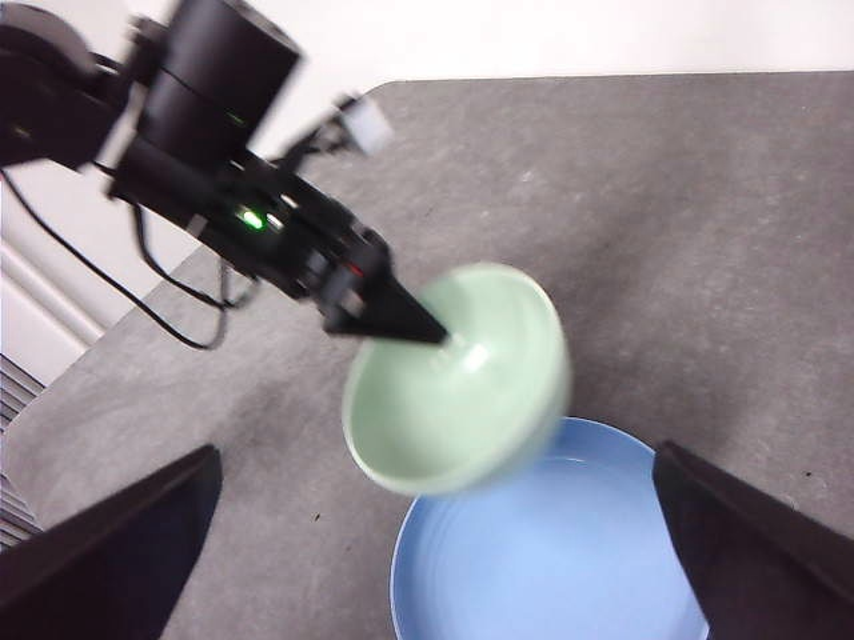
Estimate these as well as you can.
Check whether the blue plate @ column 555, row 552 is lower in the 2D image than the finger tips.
Yes.
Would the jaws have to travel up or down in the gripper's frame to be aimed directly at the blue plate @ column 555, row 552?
Down.
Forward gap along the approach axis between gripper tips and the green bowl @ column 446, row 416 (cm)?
23.5 centimetres.
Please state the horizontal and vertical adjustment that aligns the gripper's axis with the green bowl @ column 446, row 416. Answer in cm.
0.5 centimetres to the right, 12.8 centimetres down.
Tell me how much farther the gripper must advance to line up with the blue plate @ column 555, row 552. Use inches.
7.9 inches.
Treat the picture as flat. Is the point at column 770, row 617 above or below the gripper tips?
Below.
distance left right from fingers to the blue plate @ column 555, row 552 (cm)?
7.5 centimetres to the right.
